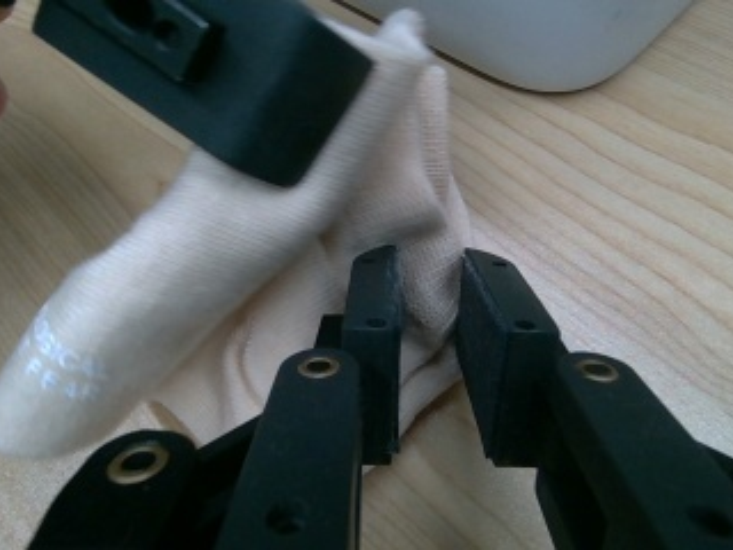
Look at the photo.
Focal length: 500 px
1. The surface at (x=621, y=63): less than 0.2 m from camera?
Yes.
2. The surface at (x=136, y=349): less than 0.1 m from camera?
Yes.
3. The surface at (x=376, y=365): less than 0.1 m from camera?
Yes.
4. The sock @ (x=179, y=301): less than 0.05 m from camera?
No.
